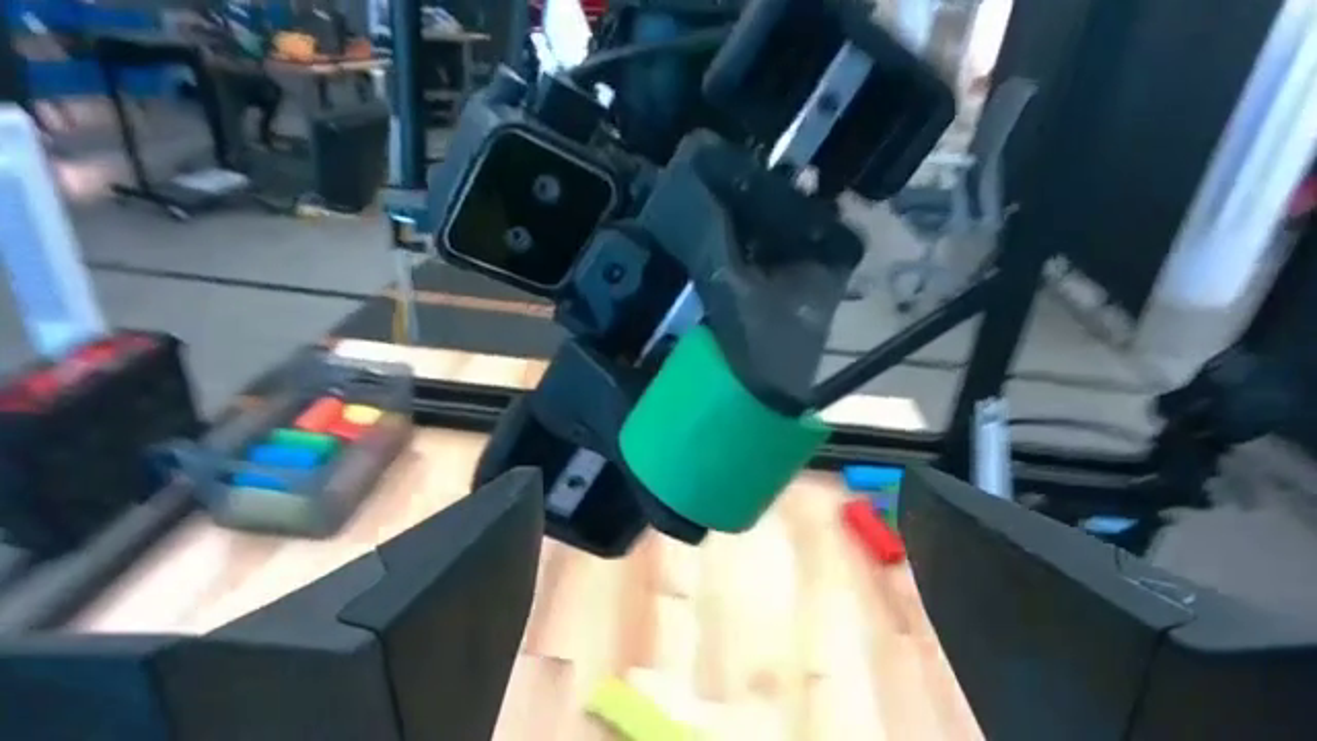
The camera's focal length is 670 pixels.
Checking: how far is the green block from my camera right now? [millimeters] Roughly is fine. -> 133 mm
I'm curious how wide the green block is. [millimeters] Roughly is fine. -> 36 mm
